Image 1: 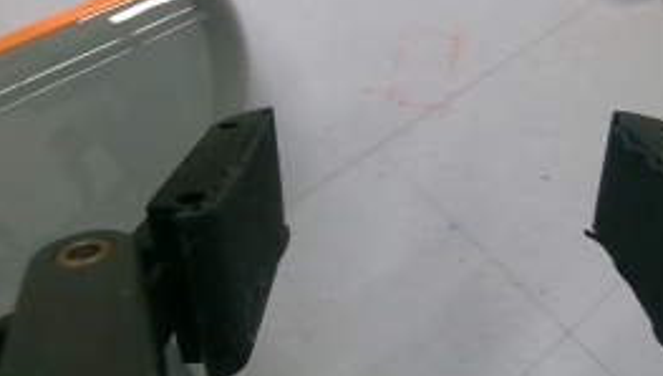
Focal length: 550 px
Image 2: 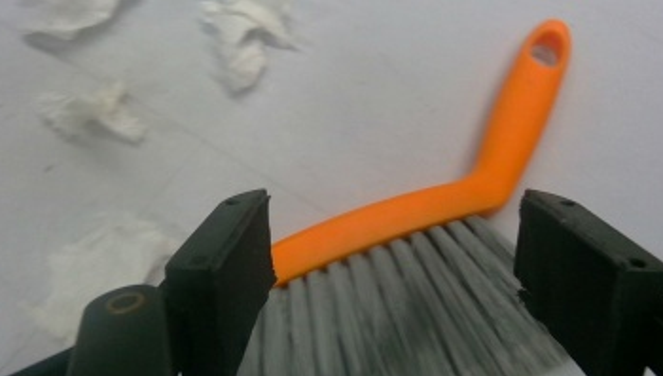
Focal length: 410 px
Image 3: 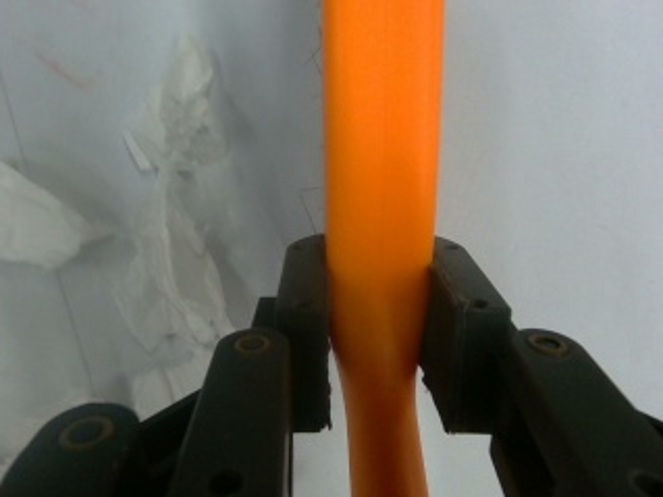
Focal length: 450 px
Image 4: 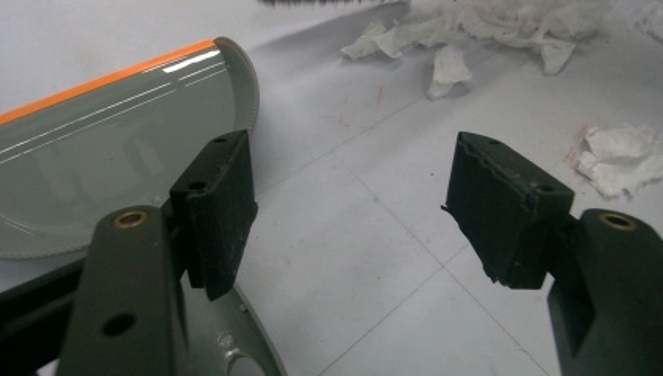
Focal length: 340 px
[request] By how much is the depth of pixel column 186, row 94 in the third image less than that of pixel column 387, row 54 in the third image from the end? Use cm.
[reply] 5.6
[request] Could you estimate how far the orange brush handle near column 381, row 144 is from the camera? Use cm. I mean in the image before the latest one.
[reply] 8.3
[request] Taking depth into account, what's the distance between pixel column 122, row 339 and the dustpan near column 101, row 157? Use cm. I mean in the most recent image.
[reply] 18.7
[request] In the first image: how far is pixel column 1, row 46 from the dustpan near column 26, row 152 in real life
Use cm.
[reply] 5.5
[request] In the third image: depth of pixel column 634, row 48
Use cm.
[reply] 18.2
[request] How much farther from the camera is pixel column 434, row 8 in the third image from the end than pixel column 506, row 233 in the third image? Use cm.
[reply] 4.6
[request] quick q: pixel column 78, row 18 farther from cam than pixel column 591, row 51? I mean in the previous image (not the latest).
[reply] No
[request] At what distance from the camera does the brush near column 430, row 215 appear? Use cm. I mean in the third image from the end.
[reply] 15.6
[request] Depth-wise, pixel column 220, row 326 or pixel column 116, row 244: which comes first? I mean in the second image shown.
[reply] pixel column 220, row 326
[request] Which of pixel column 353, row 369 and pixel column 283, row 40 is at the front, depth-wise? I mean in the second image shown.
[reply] pixel column 353, row 369
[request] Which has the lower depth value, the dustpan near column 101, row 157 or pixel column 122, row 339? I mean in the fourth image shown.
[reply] pixel column 122, row 339
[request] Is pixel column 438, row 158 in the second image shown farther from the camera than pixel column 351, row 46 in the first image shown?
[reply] No
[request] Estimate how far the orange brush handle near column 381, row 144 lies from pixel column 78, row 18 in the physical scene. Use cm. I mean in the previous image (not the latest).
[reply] 12.5
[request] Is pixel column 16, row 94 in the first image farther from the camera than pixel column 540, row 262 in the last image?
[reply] Yes
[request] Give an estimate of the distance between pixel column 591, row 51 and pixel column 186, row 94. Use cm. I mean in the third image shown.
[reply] 15.7
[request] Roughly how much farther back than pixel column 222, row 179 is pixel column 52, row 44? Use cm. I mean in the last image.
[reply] 16.9
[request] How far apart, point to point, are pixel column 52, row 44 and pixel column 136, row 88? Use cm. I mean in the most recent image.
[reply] 9.0
